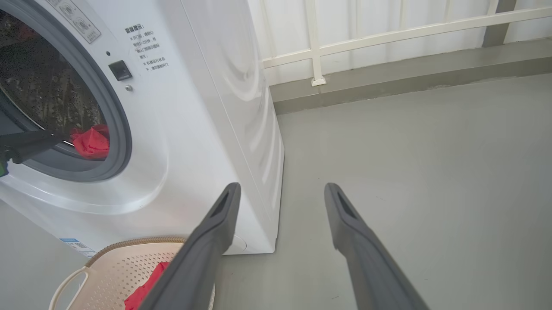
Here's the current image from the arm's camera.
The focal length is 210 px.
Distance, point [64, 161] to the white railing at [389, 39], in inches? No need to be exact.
Straight line: 51 inches.
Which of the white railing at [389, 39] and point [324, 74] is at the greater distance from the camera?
Point [324, 74], it's more distant.
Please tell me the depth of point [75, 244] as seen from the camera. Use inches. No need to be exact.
That's 23 inches.
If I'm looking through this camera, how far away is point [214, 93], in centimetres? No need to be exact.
I'd say 30 centimetres.
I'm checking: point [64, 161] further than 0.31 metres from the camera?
Yes.
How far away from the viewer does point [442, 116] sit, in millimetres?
I'd say 796 millimetres.
